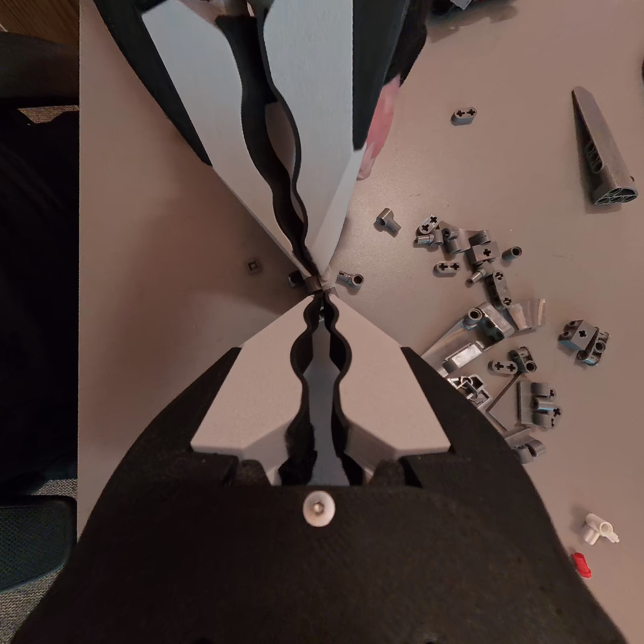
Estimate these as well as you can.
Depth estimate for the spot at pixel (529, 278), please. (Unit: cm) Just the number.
17.2
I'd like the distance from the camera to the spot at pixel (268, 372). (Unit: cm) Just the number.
8.4
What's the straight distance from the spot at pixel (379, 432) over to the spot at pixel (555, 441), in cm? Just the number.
16.2
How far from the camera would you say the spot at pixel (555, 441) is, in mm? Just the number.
161
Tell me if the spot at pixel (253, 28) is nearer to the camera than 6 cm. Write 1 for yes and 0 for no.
0
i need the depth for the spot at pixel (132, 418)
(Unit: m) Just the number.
0.152
